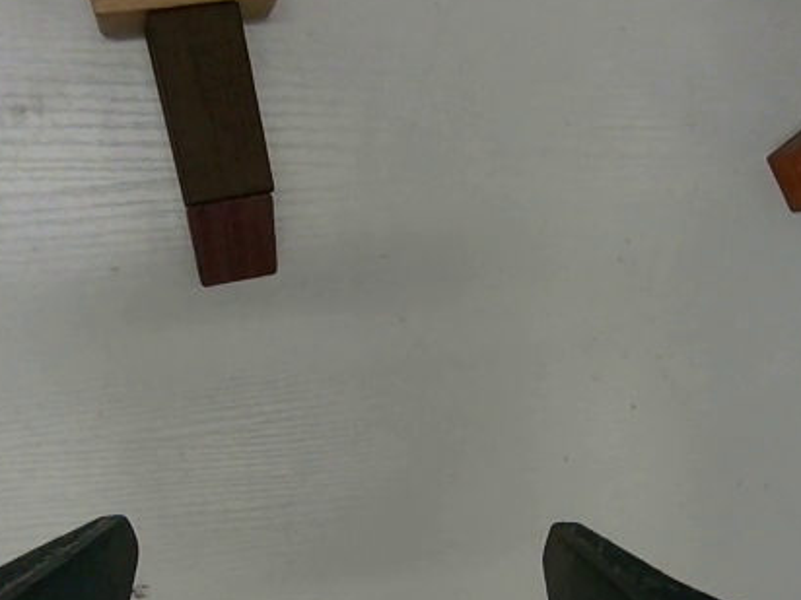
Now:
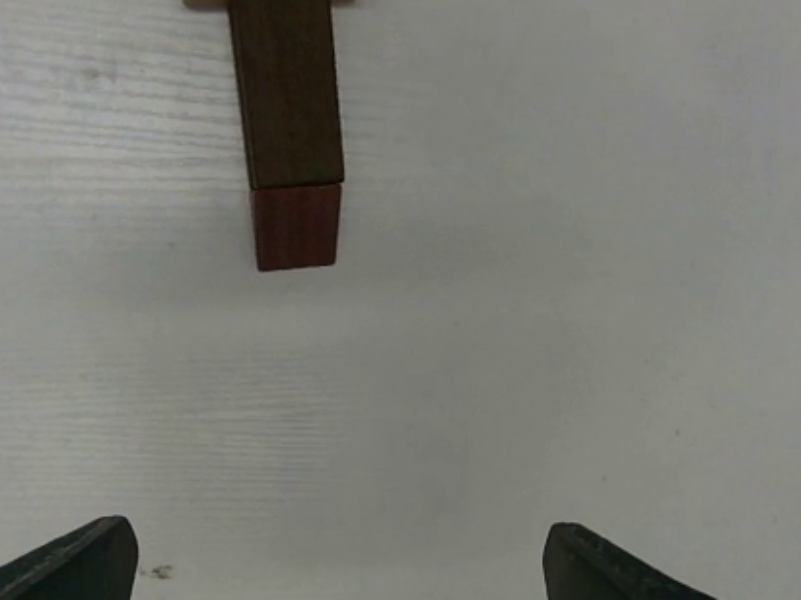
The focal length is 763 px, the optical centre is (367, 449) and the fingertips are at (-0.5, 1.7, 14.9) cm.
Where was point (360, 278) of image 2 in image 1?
[304, 285]
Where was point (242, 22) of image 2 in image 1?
[158, 46]
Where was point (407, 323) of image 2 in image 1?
[355, 324]
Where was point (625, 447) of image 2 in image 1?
[584, 426]
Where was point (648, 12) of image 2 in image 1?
[558, 1]
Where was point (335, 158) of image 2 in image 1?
[263, 169]
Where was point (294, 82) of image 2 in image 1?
[214, 99]
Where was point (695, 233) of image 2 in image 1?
[627, 210]
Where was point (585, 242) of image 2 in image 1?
[521, 228]
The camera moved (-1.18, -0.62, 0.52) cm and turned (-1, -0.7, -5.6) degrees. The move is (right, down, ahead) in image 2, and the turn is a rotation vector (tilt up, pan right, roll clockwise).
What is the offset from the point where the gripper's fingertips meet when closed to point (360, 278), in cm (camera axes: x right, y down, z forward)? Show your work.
Same point in image 1: (304, 285)
Lens distortion: small
With the camera's turn undone = (304, 285) rotated by (1, 0.7, 5.6) degrees = (330, 266)
Disparity in x = 330 - 360 = -30 px
Pixels from centre = 330 - 367 = -37 px
Depth = (focal length * move right - pixels from centre * move ahead) / disparity = (763 * (-1.18) - (-37) * 0.52) / (-30) = (-900.34 - (-19.24)) / (-30) = -881.1 / (-30) = 29.4 cm
Right of the camera = (x - centre x) * depth / focal length = (360 - 367) * 29.4 / 763 = -0.3 cm
Down from the camera = (y - centre y) * depth / focal length = (278 - 449) * 29.4 / 763 = -6.6 cm
Offset = (right, down, depth) - fingertips = (-0.3, -6.6, 29.4) - (-0.5, 1.7, 14.9) = (0.2, -8.3, 14.5) cm
Between the fingers? no
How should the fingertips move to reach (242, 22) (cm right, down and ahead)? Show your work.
Same point in image 1: (158, 46)
Lens distortion: small
With the camera's turn undone = (158, 46) rotated by (1, 0.7, 5.6) degrees = (207, 12)
Disparity in x = 207 - 242 = -35 px
Pixels from centre = 207 - 367 = -160 px
Depth = (focal length * move right - pixels from centre * move ahead) / disparity = (763 * (-1.18) - (-160) * 0.52) / (-35) = (-900.34 - (-83.2)) / (-35) = -817.14 / (-35) = 23.3 cm
Right of the camera: about -3.9 cm
Down from the camera: about -13.2 cm
Offset = (right, down, depth) - fingertips = (-3.9, -13.2, 23.3) - (-0.5, 1.7, 14.9) = (-3.4, -14.9, 8.4) cm
Between the fingers? no
